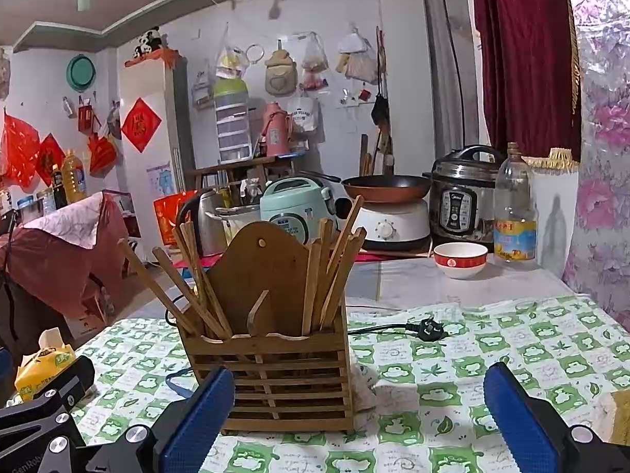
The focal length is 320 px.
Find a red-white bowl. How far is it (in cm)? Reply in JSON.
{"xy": [457, 259], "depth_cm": 63.2}
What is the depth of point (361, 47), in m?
1.91
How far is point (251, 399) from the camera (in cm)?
26.5
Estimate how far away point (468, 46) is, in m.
1.79
